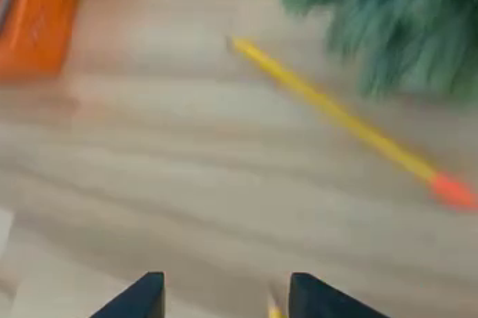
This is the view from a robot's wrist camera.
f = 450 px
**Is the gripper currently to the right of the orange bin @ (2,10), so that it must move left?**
Yes.

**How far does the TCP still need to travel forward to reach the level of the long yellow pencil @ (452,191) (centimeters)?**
11.3 cm ahead.

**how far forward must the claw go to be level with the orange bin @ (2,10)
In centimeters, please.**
34.0 cm along the approach axis.

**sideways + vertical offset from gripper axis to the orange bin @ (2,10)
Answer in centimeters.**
It's 17.9 cm left and 8.5 cm up in the gripper's frame.

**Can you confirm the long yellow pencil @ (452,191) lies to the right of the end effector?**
Yes.

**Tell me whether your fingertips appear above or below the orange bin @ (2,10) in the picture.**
In the picture, the fingertips are below the orange bin @ (2,10).

